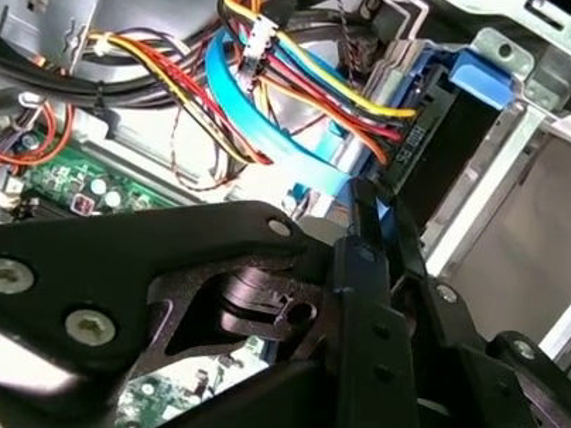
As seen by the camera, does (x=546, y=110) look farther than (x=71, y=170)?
No

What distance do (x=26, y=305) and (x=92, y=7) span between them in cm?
21.1

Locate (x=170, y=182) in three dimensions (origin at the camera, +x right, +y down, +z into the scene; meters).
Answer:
(-0.064, -0.017, 0.324)

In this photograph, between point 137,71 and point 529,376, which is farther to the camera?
point 137,71

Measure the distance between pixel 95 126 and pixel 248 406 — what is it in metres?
0.267

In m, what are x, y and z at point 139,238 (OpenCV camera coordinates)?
(-0.023, 0.004, 0.092)

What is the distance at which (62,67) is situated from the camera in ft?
0.857

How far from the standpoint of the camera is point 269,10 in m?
0.145

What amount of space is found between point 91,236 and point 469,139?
111 mm

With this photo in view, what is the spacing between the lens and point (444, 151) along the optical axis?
15.9cm

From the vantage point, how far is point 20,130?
0.301m

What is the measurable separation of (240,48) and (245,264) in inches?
3.08

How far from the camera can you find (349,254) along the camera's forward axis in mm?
121

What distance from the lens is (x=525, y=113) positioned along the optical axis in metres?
0.154

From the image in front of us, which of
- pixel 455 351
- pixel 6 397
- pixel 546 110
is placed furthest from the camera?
pixel 546 110

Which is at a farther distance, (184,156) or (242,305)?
(184,156)

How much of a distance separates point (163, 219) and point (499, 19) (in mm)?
105

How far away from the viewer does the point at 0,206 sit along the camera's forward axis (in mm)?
319

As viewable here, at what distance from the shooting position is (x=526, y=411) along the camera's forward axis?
0.085m

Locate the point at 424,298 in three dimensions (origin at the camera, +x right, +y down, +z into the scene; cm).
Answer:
(3.1, 1.9, 12.0)

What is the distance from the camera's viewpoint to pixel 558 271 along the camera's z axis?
0.687 feet

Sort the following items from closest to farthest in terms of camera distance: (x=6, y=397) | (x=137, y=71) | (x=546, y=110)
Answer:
1. (x=6, y=397)
2. (x=546, y=110)
3. (x=137, y=71)

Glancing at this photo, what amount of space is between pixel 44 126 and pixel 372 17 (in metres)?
0.181
